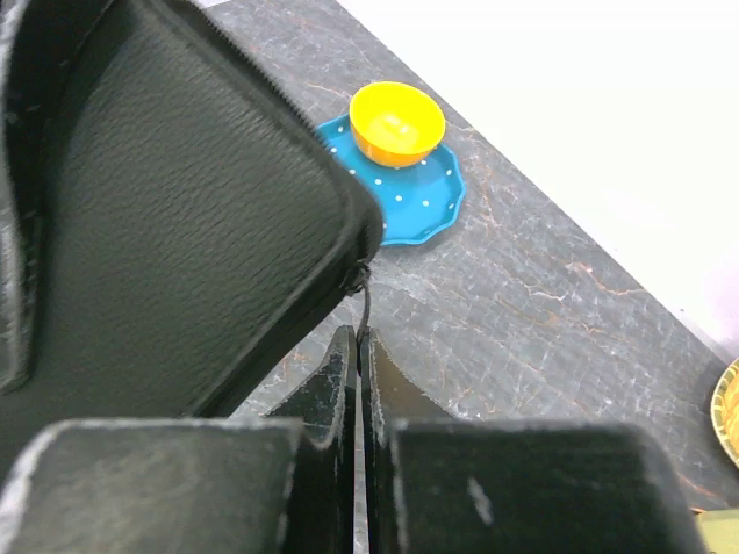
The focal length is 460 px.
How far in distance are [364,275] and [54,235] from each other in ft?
0.30

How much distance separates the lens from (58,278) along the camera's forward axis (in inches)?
5.02

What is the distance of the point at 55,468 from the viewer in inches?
1.27

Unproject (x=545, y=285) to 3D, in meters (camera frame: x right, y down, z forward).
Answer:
(0.208, 0.010, 0.536)

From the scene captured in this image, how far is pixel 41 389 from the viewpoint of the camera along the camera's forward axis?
131 millimetres

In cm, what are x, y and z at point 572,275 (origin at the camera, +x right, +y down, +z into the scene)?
(24.6, -0.1, 55.0)

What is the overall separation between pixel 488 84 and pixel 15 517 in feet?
2.22

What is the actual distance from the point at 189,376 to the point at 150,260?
3.4 cm

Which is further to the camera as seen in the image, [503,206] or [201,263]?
[503,206]

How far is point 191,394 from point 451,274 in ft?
1.37

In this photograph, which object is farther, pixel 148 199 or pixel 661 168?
pixel 661 168

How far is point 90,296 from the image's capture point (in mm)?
127

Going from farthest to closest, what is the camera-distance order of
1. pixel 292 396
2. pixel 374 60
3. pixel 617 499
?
pixel 374 60 > pixel 292 396 > pixel 617 499

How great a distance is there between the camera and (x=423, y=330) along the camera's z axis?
1.570ft

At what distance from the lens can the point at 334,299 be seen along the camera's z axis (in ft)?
0.48

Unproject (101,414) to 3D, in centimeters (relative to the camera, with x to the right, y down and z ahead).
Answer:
(-7.8, 4.0, 13.1)

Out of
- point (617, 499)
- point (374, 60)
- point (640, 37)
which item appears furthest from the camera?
point (374, 60)

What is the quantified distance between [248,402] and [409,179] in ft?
1.04

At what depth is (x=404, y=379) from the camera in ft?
0.34

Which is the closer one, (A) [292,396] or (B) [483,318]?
(A) [292,396]

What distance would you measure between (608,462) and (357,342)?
10.4cm

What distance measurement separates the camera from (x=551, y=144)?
1.947 feet

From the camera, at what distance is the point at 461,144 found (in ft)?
2.02
